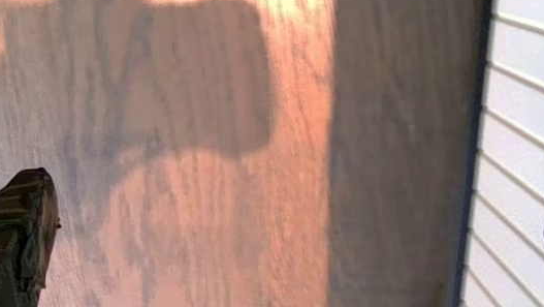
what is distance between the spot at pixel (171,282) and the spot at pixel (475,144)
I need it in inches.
It's about 9.1 inches.
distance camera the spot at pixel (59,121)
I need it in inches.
Its depth is about 16.4 inches.
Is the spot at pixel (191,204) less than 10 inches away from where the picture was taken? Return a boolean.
false
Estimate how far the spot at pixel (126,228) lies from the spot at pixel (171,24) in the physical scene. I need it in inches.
5.4 inches or so.
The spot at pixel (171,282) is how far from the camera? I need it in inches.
18.1 inches.
